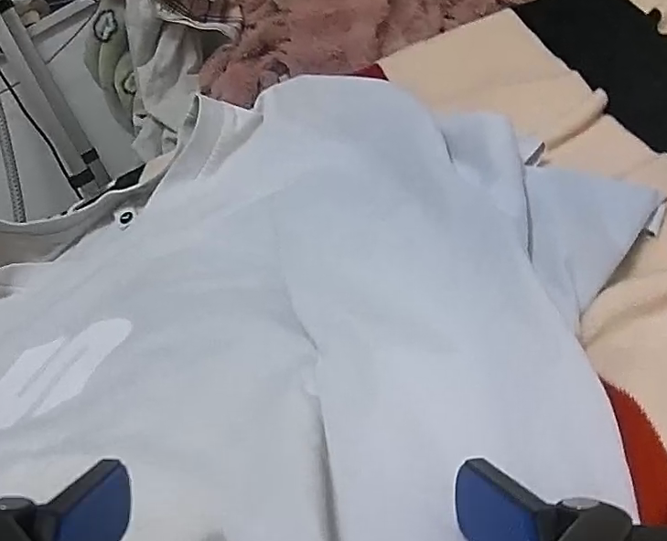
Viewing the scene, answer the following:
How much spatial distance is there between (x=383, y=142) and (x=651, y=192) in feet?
0.49

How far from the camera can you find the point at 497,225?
255 millimetres

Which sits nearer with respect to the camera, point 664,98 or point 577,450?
point 577,450

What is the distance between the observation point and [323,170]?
15.05 inches

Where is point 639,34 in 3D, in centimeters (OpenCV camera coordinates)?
(21.0, -16.3, 41.4)

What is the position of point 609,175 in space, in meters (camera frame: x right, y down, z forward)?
(0.137, -0.048, 0.315)

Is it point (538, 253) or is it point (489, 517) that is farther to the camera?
point (538, 253)

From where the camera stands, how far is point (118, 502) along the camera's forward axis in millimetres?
124

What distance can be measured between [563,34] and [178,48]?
783mm

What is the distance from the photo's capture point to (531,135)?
0.36 metres

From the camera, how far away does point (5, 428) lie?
29.3 centimetres

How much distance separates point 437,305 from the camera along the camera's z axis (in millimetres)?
244

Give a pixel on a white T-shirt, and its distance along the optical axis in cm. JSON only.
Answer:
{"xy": [189, 329], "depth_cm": 30.0}

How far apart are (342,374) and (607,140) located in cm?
21.0

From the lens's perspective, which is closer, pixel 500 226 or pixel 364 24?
pixel 500 226

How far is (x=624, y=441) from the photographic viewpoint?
18.3 centimetres

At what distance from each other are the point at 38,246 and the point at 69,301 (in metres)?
0.09

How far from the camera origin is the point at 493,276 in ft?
0.79
